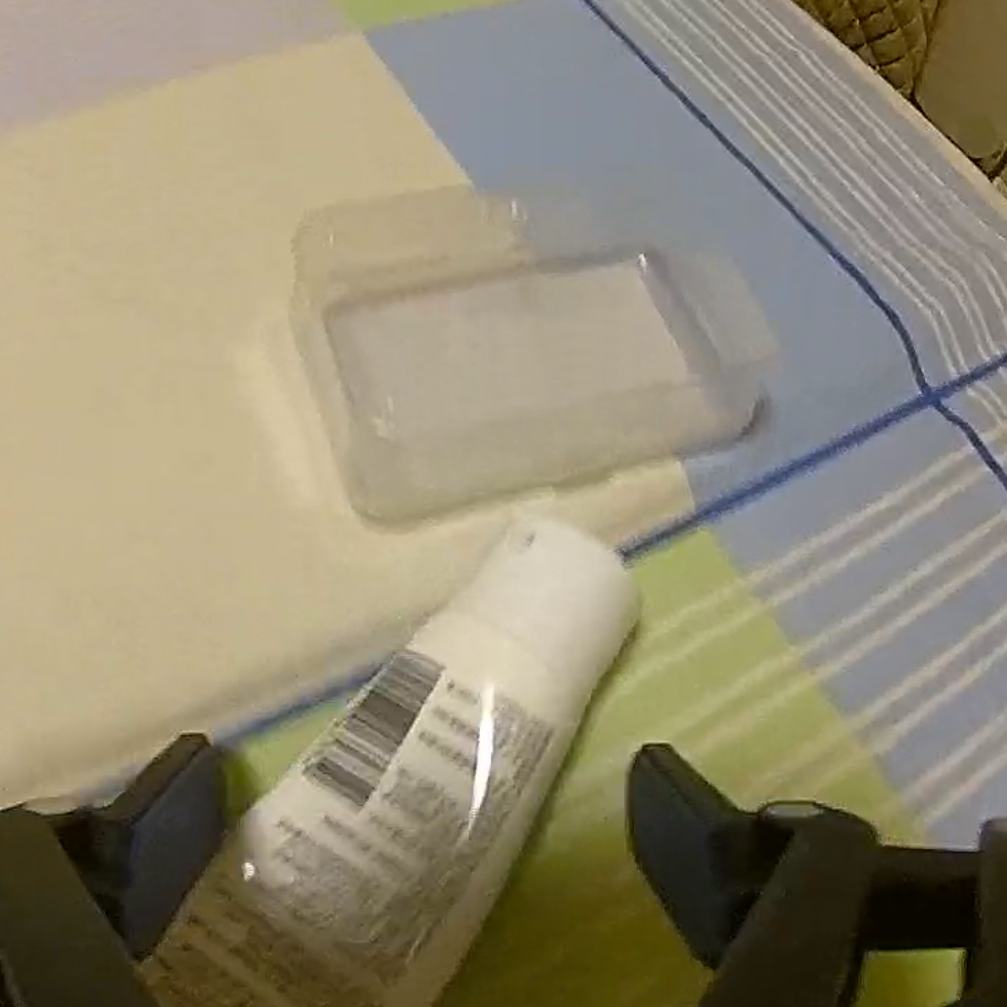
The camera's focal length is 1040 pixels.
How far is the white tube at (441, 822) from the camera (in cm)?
14.5
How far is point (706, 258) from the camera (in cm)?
23.7
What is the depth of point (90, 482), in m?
0.189
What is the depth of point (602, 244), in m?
0.235
